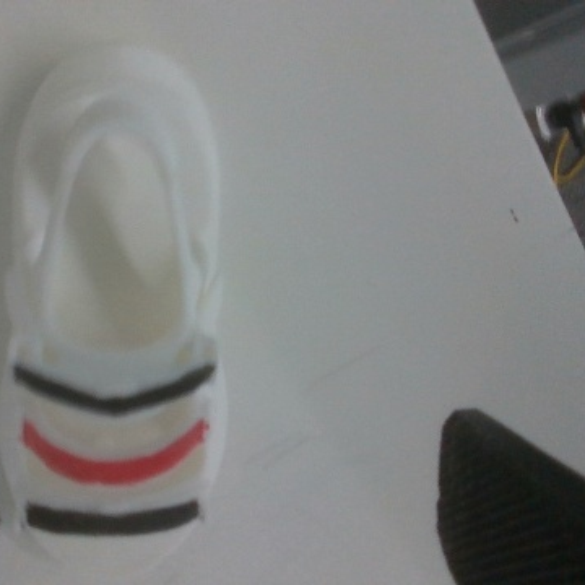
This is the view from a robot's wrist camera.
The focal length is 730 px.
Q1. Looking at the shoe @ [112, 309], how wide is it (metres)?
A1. 0.053 metres

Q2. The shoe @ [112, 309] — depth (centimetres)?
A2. 18.4 centimetres

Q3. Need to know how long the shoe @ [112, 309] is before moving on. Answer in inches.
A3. 4.5 inches

